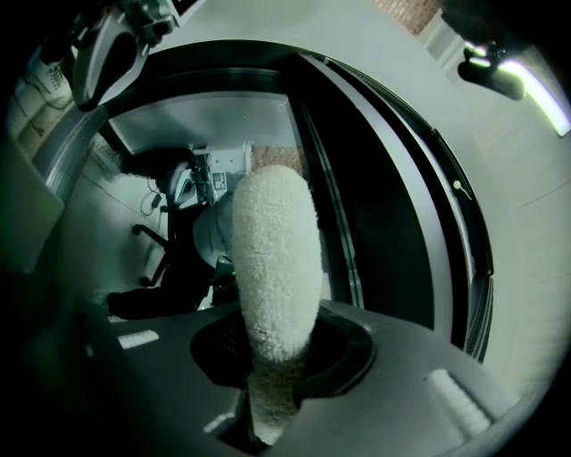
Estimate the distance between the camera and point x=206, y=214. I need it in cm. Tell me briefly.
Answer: About 50.0 centimetres.
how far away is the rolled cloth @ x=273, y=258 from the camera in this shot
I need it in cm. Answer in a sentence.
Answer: I'd say 5.7 centimetres.
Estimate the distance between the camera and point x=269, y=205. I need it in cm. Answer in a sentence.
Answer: It's about 5.7 centimetres away.
